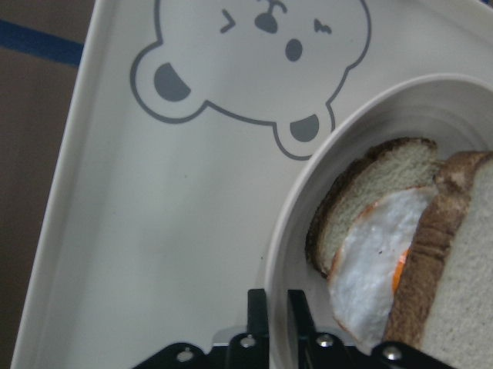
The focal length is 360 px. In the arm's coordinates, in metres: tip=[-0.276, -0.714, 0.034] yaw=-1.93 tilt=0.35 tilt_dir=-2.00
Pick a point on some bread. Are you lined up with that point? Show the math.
Bread: at (397, 164)
Spot straight below the gripper: (252, 287)
Offset right in the image ≈ 0.066 m
Offset up in the image ≈ 0.063 m
Image right, in the arm's axes = (cos(yaw), sin(yaw)) = (cos(-1.93), sin(-1.93)) = (-0.352, -0.936)
Image up, in the arm's axes = (-sin(yaw), cos(yaw)) = (0.936, -0.352)
Move = offset right · image right + offset up · image up = 0.066 · (-0.352, -0.936) + 0.063 · (0.936, -0.352) = (0.036, -0.084) m
New position = tip + move = (-0.276, -0.714) + (0.036, -0.084) = (-0.240, -0.798) m
Length of the move = √(0.036² + (-0.084)²) = 0.091 m
Lined up (within 0.02 m)? 0.091 ≥ 0.02, so no
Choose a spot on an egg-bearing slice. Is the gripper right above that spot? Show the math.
Egg-bearing slice: at (365, 263)
Spot straight below the gripper: (252, 287)
Offset right in the image ≈ 0.047 m
Offset up in the image ≈ 0.017 m
Image right, in the arm's axes = (cos(yaw), sin(yaw)) = (cos(-1.93), sin(-1.93)) = (-0.352, -0.936)
Image up, in the arm's axes = (-sin(yaw), cos(yaw)) = (0.936, -0.352)
Move = offset right · image right + offset up · image up = 0.047 · (-0.352, -0.936) + 0.017 · (0.936, -0.352) = (-0.001, -0.050) m
New position = tip + move = (-0.276, -0.714) + (-0.001, -0.050) = (-0.277, -0.764) m
Length of the move = √((-0.001)² + (-0.050)²) = 0.050 m
Lined up (within 0.02 m)? 0.050 ≥ 0.02, so no
